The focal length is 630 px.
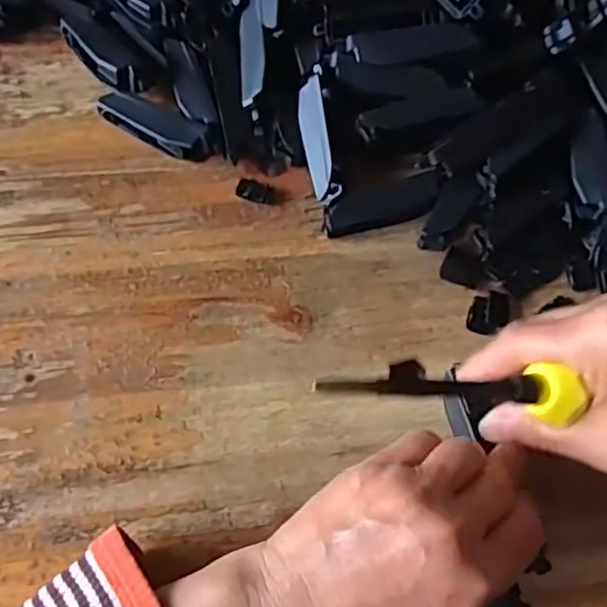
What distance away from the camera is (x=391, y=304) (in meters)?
0.34

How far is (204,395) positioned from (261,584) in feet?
0.36

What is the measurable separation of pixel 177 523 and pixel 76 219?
0.579ft

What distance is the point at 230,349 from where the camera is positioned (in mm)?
323

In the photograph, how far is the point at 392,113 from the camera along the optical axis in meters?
0.35

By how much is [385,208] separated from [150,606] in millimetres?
233

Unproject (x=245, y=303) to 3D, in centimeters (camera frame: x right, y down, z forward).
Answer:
(-3.1, 0.0, 33.5)

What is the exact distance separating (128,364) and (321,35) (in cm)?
21.2

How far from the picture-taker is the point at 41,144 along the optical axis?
1.208ft

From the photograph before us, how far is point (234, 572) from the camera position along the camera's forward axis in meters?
0.23

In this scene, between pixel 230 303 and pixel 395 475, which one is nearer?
pixel 395 475

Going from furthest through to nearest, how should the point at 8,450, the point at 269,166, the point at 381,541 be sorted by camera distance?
the point at 269,166 → the point at 8,450 → the point at 381,541

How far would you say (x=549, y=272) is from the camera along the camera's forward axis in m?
0.35

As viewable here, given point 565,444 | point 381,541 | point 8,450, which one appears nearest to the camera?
point 381,541

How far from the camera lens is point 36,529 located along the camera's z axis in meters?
0.28

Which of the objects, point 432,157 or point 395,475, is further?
point 432,157

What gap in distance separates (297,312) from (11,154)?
192 mm

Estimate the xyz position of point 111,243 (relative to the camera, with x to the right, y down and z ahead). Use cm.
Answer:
(-10.6, -3.2, 34.4)

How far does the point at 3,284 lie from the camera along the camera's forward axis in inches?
12.94

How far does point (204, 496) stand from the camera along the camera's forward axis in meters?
0.29

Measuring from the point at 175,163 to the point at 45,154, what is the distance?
0.249ft

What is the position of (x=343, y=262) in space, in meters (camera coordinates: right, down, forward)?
(0.021, -0.022, 0.350)

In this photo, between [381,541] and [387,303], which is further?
[387,303]
